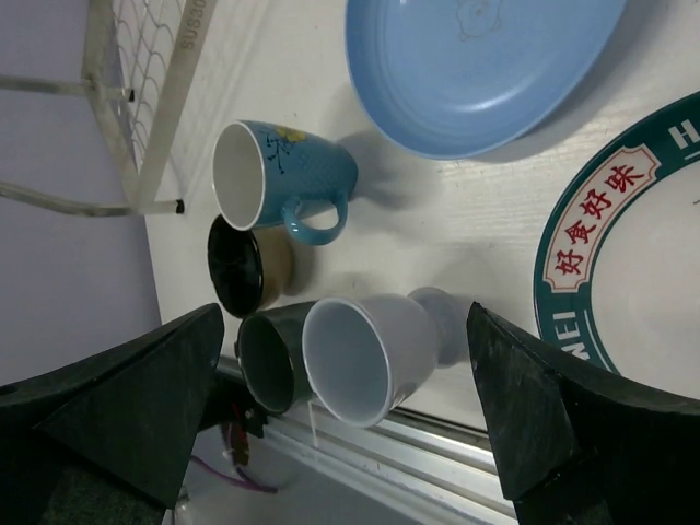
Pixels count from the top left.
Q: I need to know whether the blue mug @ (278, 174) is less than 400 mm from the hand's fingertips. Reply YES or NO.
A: YES.
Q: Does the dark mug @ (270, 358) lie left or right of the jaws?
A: Left.
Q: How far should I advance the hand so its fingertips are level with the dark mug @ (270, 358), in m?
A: Approx. 0.109 m.
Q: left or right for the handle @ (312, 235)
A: Left.
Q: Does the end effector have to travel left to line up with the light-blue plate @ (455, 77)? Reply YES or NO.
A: NO.
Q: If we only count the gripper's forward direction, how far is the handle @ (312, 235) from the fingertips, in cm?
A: Approx. 12.9 cm.
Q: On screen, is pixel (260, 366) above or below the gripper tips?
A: Below.
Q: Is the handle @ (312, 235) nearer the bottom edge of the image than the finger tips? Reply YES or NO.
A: NO.
